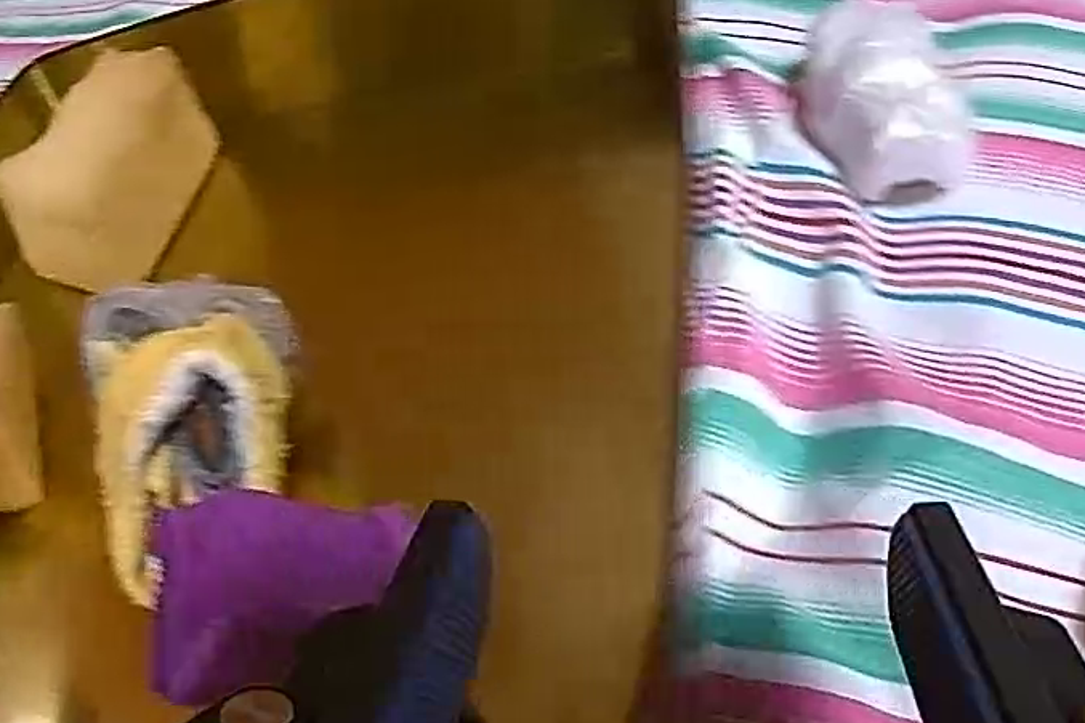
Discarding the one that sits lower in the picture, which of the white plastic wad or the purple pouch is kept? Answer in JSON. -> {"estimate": "the white plastic wad"}
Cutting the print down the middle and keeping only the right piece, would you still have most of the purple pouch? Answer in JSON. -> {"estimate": "no"}
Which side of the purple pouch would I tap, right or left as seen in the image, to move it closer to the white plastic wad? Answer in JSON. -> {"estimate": "left"}
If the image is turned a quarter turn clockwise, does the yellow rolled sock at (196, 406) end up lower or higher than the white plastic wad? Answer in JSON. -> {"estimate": "higher"}
